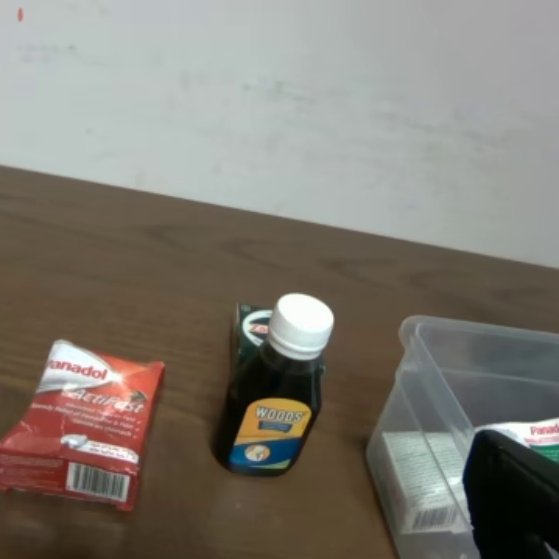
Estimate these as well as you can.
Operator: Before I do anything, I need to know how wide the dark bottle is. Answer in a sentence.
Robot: The dark bottle is approximately 4.7 cm in width.
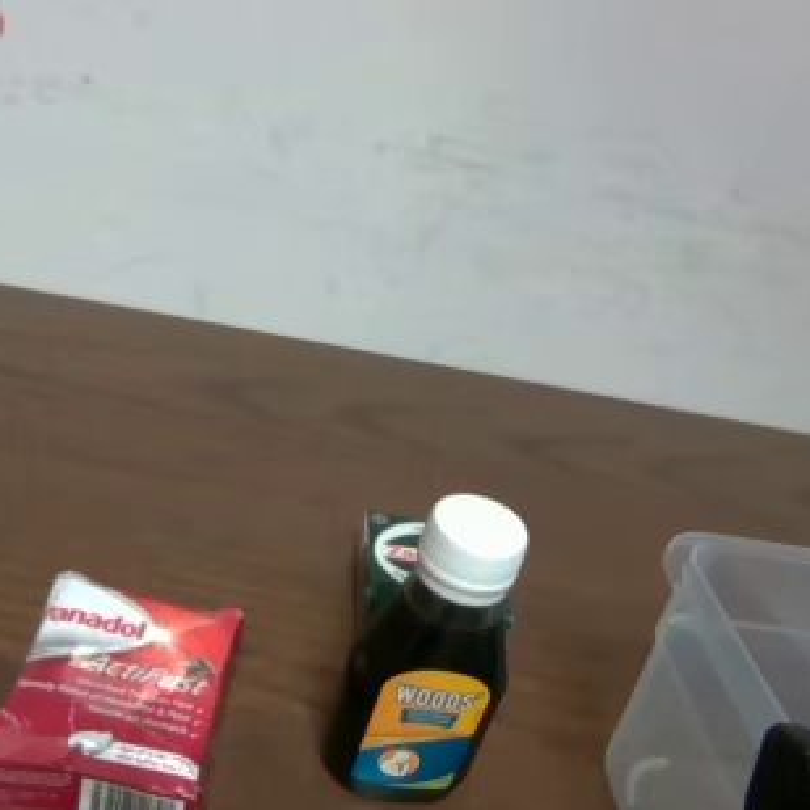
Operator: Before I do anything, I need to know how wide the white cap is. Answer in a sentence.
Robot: The white cap is approximately 2.9 cm in width.
